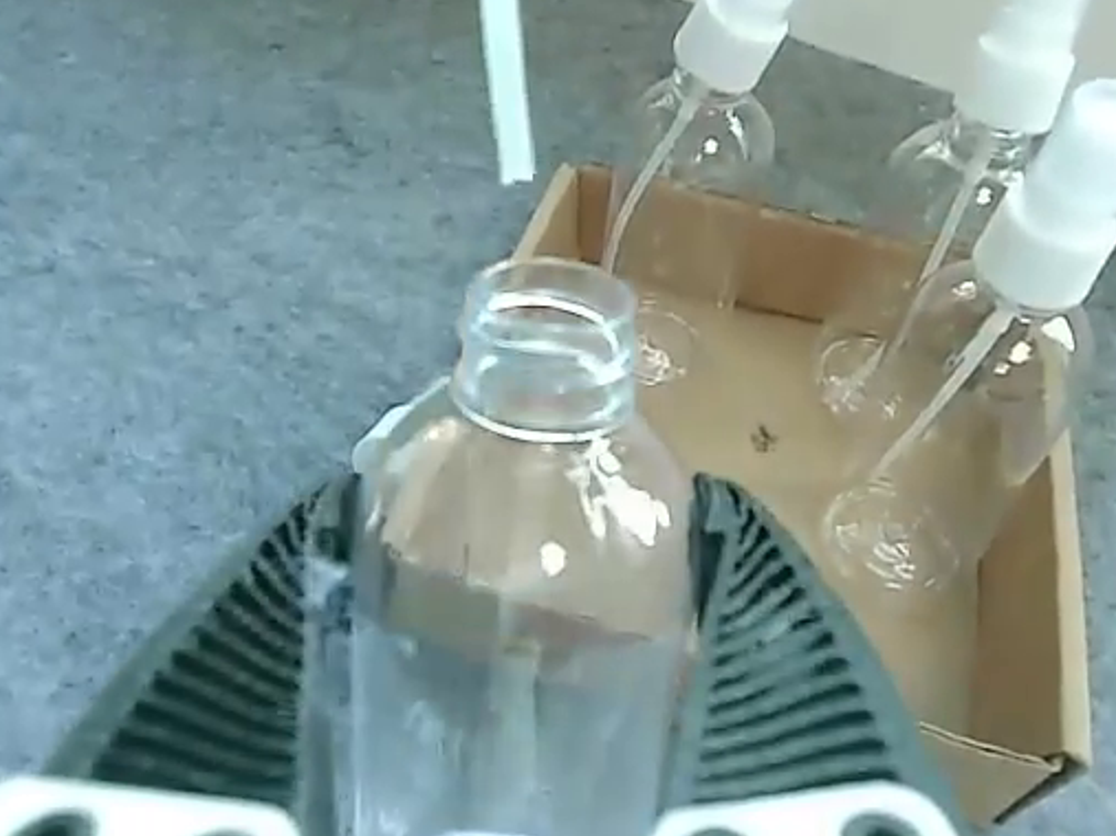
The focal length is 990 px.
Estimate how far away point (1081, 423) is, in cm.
31.5
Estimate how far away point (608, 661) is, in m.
0.12
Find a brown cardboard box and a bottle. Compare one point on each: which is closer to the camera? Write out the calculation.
Brown cardboard box: pixel (989, 667), depth ≈ 24.4 cm
Bottle: pixel (520, 606), depth ≈ 11.0 cm
Depths: 11.0 < 24.4
Answer: bottle
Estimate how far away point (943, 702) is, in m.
0.24
